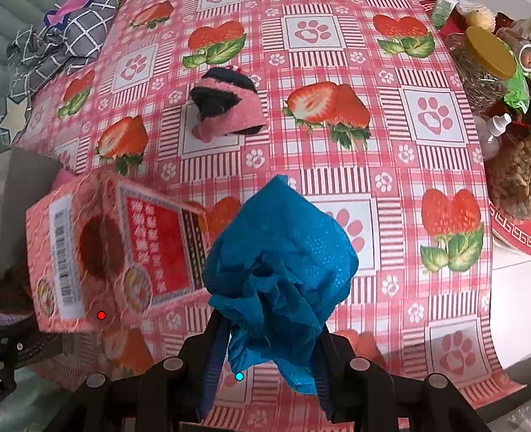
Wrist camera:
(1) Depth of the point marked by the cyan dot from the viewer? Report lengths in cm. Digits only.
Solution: 21.9
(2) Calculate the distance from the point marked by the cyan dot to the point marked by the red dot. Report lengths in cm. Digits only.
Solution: 17.2
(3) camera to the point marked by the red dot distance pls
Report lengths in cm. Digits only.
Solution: 9.7
